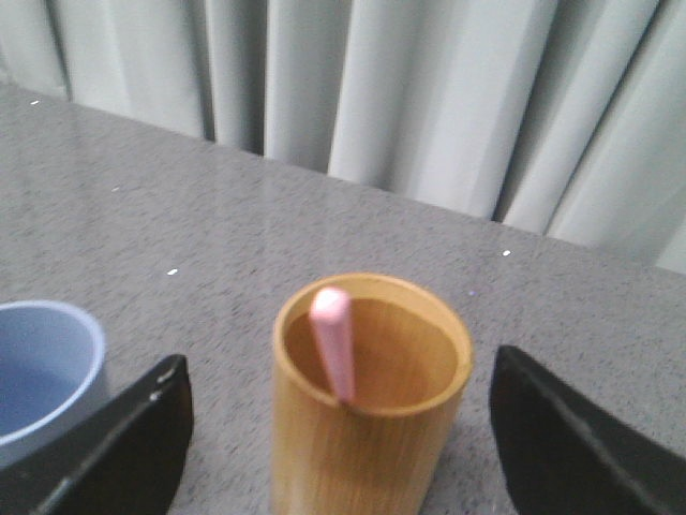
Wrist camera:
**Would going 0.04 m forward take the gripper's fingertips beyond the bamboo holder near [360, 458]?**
no

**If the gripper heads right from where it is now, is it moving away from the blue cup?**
yes

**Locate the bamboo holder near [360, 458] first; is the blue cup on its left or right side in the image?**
left

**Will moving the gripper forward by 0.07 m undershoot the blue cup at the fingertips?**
yes

